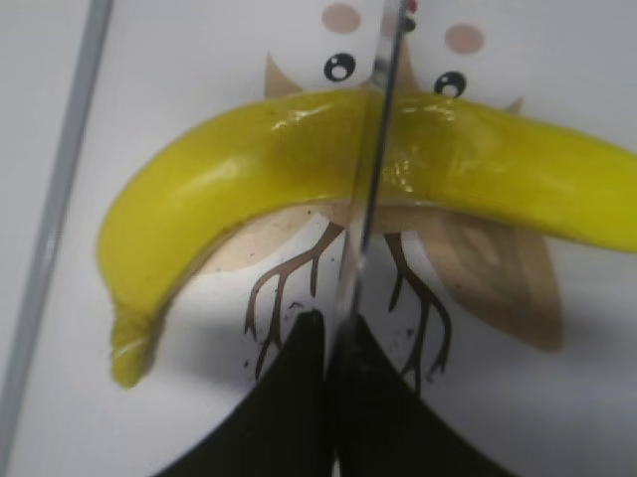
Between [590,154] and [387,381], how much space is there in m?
0.088

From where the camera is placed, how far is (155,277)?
0.446 feet

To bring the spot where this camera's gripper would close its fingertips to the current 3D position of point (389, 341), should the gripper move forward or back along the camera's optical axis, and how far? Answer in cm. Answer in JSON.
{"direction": "forward", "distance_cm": 3.9}

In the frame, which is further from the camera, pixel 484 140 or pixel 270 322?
pixel 270 322

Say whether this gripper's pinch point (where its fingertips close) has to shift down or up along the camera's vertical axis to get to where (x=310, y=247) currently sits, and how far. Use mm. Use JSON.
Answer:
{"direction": "up", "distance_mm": 25}

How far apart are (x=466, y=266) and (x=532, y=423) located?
0.182 ft

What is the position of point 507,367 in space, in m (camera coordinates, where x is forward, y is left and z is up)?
(0.160, -0.060, -0.047)

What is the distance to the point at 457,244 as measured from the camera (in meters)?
0.159

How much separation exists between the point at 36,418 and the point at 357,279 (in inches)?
4.52

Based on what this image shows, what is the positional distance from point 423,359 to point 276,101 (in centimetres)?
9.4

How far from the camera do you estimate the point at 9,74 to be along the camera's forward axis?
0.544 ft

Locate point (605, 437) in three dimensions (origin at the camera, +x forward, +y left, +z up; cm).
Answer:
(16.0, -9.3, -7.0)

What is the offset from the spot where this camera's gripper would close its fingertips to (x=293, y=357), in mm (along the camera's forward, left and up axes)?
(-25, 8, 7)

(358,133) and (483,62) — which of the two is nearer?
(358,133)

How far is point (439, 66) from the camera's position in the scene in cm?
16.2

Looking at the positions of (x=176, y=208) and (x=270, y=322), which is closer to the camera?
(x=176, y=208)

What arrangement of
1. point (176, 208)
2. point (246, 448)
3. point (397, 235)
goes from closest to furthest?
point (246, 448), point (176, 208), point (397, 235)

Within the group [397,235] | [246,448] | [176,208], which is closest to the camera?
[246,448]

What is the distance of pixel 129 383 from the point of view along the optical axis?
0.517ft

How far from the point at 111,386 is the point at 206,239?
2.64 inches

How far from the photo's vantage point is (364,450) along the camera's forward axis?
0.220 ft

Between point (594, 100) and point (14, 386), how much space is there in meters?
0.213

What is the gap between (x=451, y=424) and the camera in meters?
0.160

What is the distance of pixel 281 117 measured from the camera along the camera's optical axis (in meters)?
0.130

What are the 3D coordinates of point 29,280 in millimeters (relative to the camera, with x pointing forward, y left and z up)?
(161, 95, -19)

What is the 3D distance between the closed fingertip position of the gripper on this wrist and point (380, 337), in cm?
4.2

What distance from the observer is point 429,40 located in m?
0.161
